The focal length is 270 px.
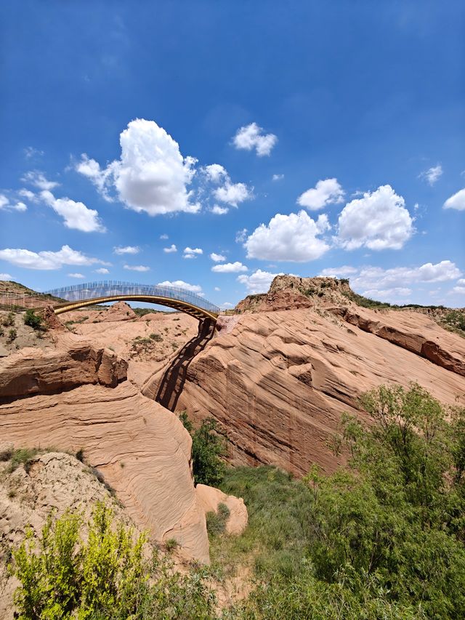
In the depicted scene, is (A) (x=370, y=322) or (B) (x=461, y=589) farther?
(A) (x=370, y=322)

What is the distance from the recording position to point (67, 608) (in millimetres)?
5438

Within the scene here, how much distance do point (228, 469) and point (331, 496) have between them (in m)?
13.5

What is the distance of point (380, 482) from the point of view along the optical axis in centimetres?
953

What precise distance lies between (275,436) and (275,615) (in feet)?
46.9

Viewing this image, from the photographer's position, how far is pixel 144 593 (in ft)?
18.7

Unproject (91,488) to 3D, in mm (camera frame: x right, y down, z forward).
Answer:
(-4783, 6025, 9117)

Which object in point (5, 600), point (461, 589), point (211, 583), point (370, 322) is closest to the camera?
point (5, 600)

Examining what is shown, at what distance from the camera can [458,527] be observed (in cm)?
891

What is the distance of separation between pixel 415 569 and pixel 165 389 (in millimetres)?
21016

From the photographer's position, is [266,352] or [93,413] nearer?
[93,413]

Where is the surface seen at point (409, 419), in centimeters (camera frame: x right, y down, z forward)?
(836, 519, 1273)

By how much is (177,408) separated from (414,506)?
60.7 feet

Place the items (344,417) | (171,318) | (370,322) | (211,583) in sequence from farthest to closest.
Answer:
(171,318)
(370,322)
(344,417)
(211,583)

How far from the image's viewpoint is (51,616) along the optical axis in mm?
4574

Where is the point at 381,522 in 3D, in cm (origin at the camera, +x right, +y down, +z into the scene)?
(450, 640, 812)

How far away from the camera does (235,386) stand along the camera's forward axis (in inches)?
867

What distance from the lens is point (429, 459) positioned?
10.3 metres

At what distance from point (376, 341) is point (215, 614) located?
955 inches

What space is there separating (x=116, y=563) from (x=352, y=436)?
1329 cm

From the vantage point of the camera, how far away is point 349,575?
7.32m

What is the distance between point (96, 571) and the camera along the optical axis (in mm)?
5688

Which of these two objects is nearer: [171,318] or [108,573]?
[108,573]
